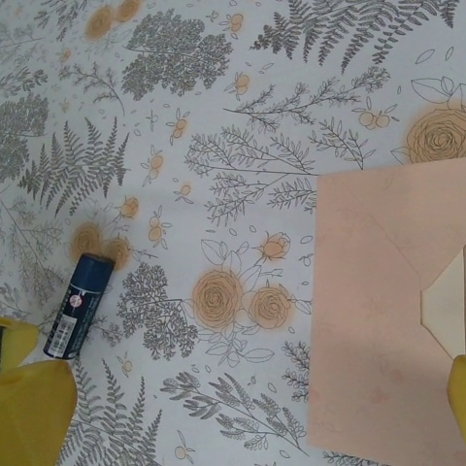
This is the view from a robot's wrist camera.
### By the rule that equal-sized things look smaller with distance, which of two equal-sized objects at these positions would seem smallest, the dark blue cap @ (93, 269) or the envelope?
the dark blue cap

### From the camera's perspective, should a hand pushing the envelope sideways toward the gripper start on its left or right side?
right

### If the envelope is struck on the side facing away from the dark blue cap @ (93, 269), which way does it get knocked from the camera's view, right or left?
left

